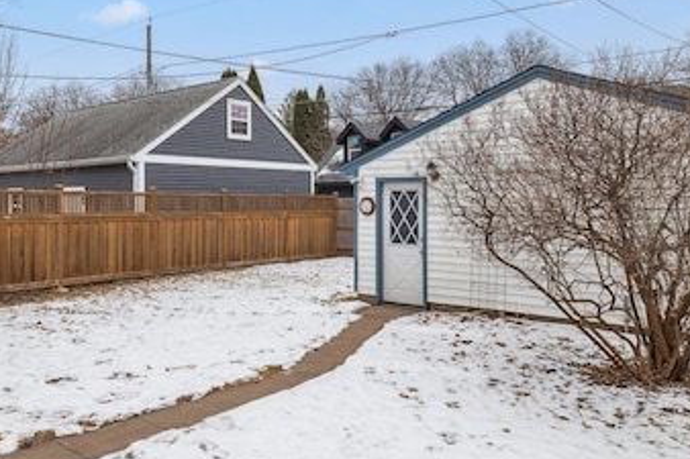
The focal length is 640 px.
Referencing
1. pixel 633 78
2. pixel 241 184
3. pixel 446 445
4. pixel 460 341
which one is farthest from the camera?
pixel 241 184

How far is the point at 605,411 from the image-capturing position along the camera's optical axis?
5.30m

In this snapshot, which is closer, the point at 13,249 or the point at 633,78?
the point at 633,78

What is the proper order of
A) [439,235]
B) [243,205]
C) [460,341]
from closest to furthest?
[460,341]
[439,235]
[243,205]

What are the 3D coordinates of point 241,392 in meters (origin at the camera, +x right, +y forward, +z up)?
(-0.88, 5.39, -1.35)

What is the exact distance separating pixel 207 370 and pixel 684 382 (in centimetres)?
433

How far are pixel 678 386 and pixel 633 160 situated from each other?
2.09 meters

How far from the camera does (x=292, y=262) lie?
1554 centimetres

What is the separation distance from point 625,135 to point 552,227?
0.98 metres

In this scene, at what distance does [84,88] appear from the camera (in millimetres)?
35062

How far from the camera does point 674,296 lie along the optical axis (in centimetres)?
586

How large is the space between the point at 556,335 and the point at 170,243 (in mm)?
7734

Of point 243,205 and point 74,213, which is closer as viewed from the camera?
point 74,213

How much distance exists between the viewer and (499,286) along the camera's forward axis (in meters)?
9.14

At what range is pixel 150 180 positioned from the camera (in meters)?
16.2

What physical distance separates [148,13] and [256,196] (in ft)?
48.5

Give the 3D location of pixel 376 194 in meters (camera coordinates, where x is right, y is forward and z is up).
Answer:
(0.47, 10.10, 0.56)

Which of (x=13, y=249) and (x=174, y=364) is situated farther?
(x=13, y=249)

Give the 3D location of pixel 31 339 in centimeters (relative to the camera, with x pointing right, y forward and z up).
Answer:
(-357, 708, -125)

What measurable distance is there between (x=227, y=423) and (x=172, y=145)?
13.2m

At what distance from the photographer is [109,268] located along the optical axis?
37.9ft

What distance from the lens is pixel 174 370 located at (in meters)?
5.98

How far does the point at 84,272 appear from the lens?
11.1 meters
